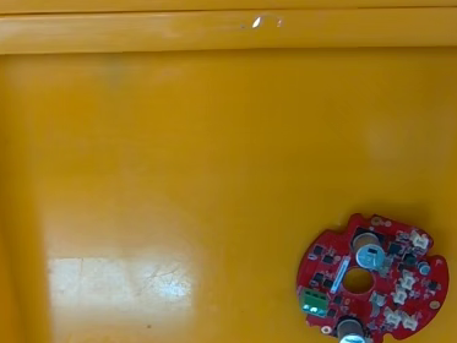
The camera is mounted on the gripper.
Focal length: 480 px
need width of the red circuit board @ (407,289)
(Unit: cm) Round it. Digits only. 9
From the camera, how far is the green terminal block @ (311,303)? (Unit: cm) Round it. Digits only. 30
